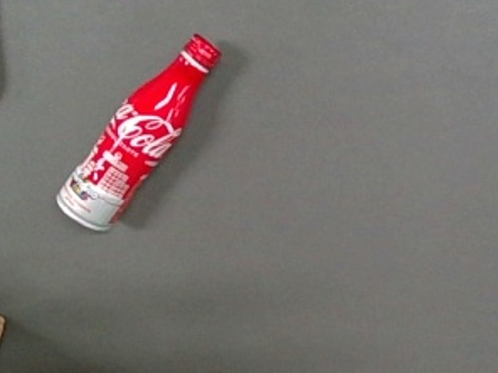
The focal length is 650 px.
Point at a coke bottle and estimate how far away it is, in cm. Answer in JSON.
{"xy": [145, 126], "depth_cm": 52.2}
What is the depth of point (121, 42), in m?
0.561
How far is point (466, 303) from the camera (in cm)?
60.6
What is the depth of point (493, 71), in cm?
56.5
